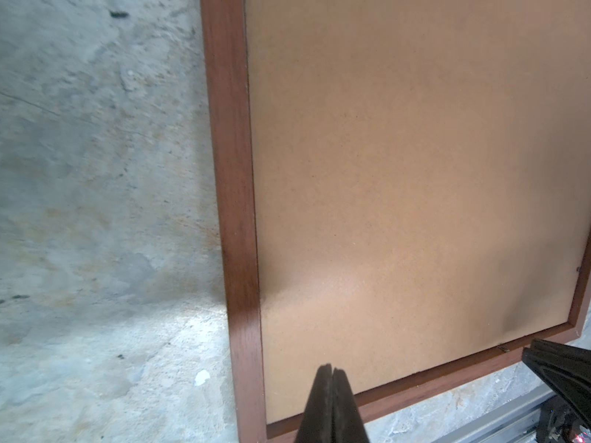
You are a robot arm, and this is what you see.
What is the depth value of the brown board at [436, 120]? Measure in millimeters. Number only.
141
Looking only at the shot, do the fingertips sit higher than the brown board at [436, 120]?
no
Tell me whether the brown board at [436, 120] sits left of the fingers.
no
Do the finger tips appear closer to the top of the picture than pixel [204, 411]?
yes
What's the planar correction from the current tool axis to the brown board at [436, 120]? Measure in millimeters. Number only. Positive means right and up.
[63, 77]
